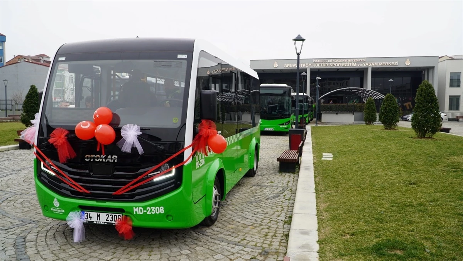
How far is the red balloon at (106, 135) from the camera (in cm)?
441.4
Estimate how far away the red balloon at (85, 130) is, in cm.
450.4
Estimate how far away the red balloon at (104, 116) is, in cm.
453.5
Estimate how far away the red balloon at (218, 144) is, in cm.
512.5
